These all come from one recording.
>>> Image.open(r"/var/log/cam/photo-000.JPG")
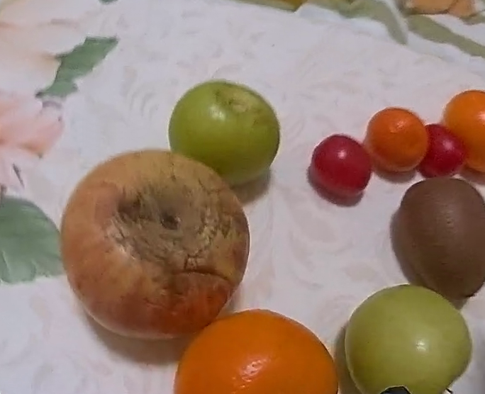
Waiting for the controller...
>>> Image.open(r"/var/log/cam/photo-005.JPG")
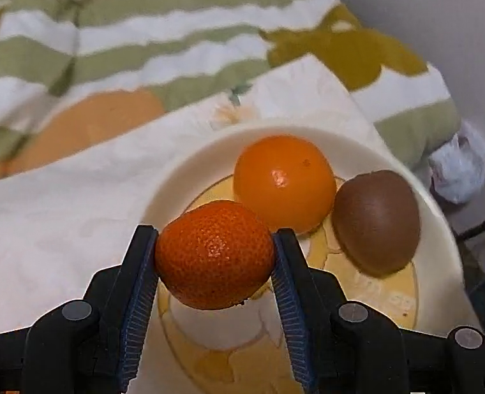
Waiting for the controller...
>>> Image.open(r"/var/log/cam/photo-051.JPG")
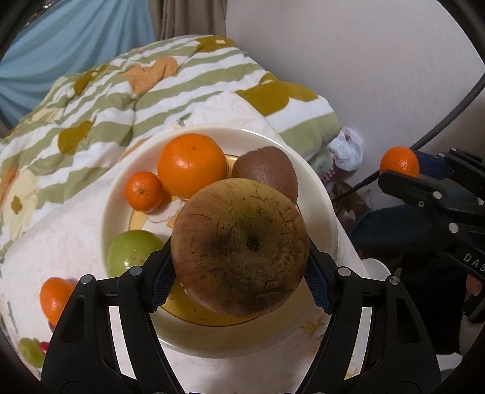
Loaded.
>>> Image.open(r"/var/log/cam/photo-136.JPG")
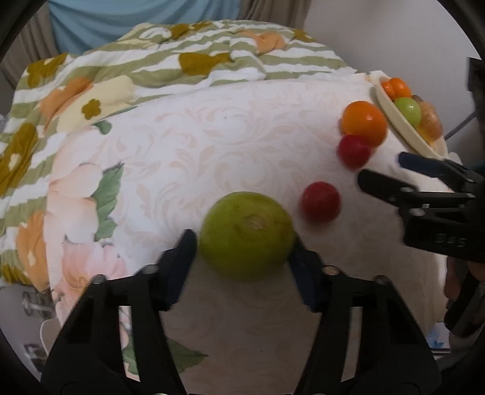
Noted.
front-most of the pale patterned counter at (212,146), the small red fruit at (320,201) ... the small red fruit
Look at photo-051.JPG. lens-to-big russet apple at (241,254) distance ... 6.7 centimetres
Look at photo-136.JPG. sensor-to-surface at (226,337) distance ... 9.6 centimetres
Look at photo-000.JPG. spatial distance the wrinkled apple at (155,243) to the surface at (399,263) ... 14.0 centimetres
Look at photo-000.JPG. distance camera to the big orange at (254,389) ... 12.7 centimetres
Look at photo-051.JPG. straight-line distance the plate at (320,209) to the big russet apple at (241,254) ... 10.6 centimetres
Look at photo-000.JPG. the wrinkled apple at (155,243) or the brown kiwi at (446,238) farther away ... the brown kiwi
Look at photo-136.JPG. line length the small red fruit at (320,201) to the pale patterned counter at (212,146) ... 9.9 centimetres
